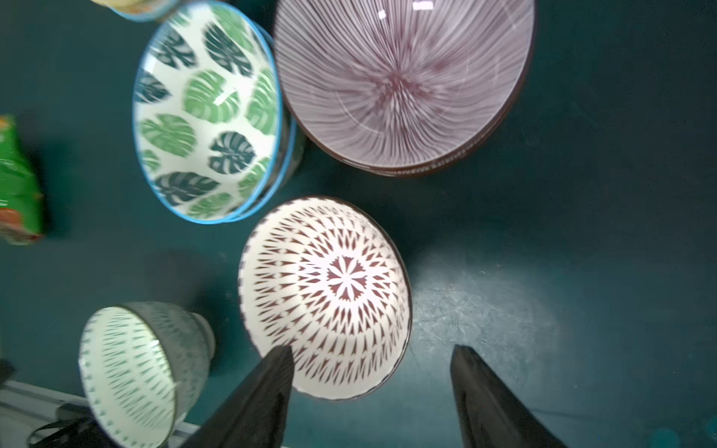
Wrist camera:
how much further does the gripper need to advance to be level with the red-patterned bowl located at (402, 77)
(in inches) Approximately 4.4 in.
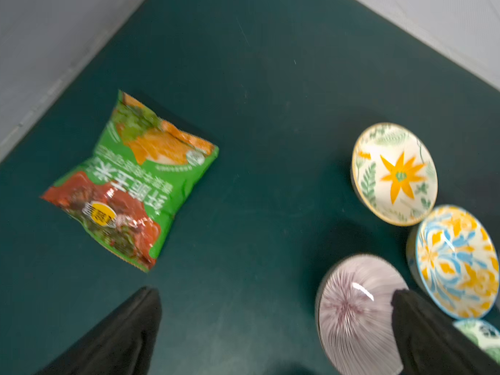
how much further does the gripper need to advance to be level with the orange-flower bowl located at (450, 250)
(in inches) Approximately 7.1 in.
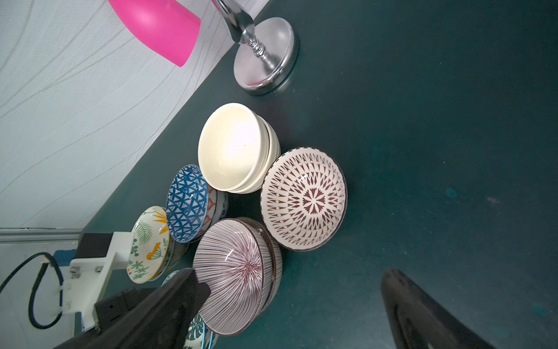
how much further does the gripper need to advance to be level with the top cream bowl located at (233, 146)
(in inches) Approximately 9.3 in.
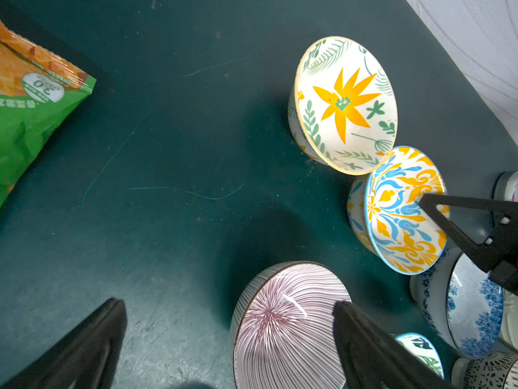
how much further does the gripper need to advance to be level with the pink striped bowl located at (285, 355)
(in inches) Approximately 2.0 in.
